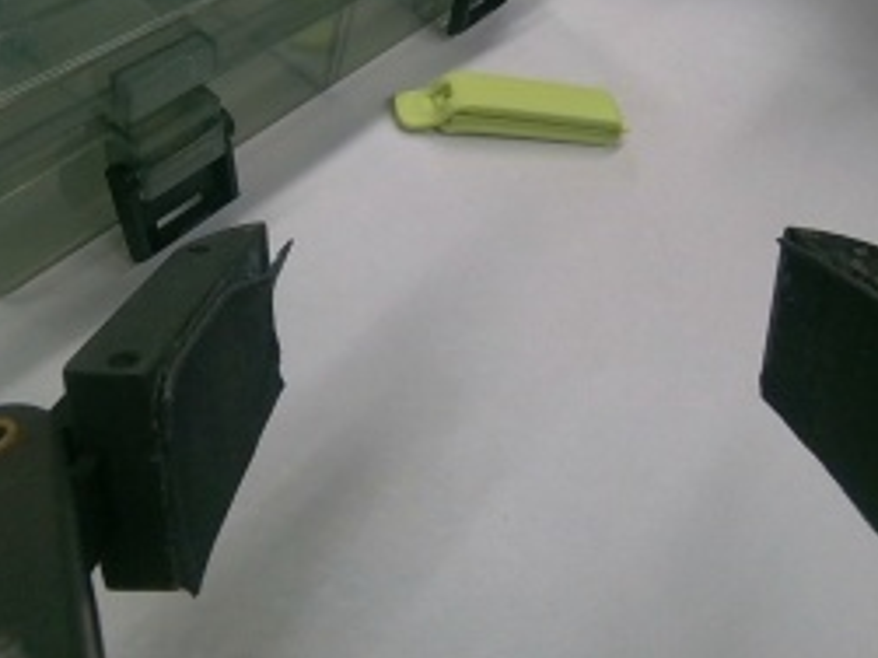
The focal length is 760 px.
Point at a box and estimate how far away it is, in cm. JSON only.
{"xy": [117, 64], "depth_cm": 13.0}
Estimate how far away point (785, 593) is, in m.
0.153
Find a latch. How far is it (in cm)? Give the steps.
Location: (173, 169)
Edge pixels: (109, 166), (233, 129)
Size in pixels = sqrt((233 - 109)**2 + (166 - 129)**2) = 129 px
Real size ~ 2.6 cm
Depth = focal length * real size / size in pixels = 760 * 2.6 / 129 = 15.3 cm
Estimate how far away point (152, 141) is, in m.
0.138
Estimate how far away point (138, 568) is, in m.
0.071
